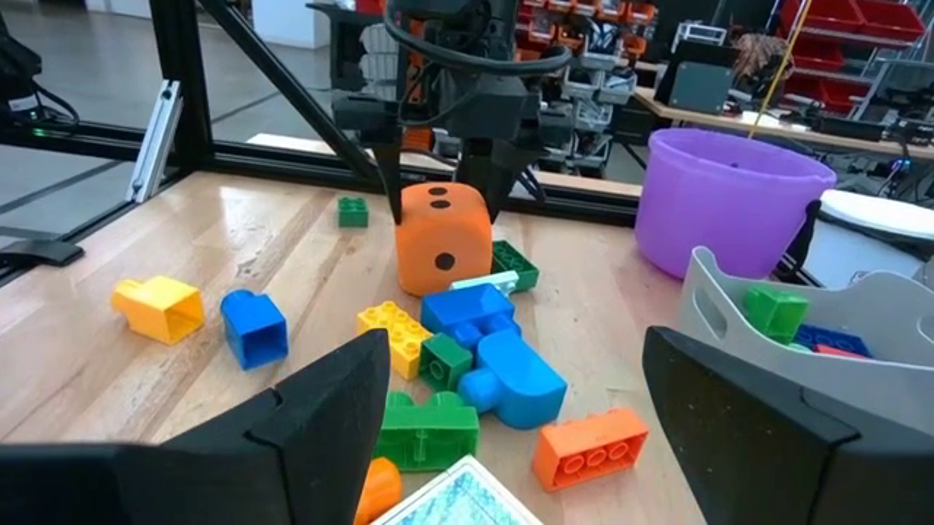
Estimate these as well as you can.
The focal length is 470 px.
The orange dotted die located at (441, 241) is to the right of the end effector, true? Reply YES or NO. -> NO.
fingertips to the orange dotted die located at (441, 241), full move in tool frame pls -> 3.4 cm to the left; 6.4 cm down; 27.6 cm forward.
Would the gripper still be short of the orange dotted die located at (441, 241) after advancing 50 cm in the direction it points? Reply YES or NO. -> NO.
